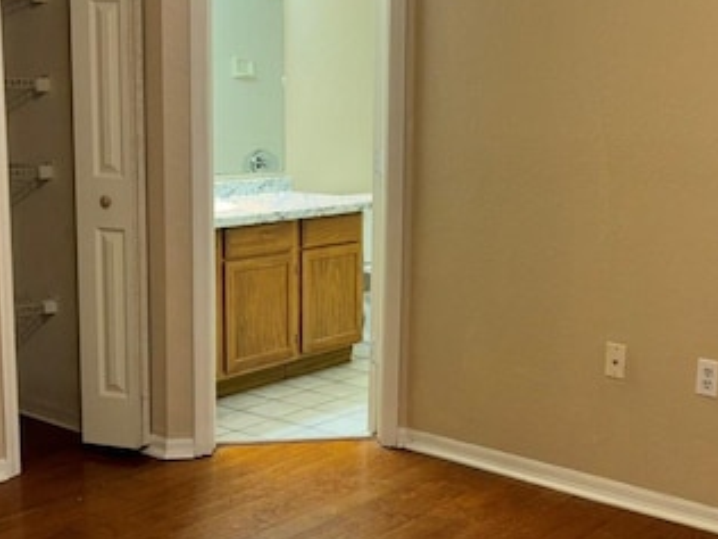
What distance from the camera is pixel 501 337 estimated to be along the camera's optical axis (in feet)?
12.4

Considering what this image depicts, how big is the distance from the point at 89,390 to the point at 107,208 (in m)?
0.69

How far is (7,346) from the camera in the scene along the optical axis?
3.78m

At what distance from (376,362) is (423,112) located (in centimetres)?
97

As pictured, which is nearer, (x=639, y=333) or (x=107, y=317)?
(x=639, y=333)

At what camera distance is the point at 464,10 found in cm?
369

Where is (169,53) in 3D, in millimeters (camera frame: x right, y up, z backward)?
(-644, 742, -3762)

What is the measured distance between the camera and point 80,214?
4007mm

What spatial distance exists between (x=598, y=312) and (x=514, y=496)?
694 mm

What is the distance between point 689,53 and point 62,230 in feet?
7.99

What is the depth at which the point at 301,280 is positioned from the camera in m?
4.93

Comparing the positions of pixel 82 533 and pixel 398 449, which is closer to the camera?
pixel 82 533

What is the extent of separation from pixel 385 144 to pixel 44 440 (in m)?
1.73

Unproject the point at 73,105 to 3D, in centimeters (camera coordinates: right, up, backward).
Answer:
(-101, 59, -396)

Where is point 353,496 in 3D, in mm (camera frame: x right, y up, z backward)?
(-15, -763, -3615)

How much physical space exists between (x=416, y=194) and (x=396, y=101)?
347 mm

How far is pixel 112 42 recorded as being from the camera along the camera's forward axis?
12.5ft

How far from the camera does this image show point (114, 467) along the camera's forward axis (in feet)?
12.9

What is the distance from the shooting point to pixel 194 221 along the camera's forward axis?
3.87 m

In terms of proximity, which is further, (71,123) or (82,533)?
(71,123)

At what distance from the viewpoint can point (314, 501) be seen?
141 inches
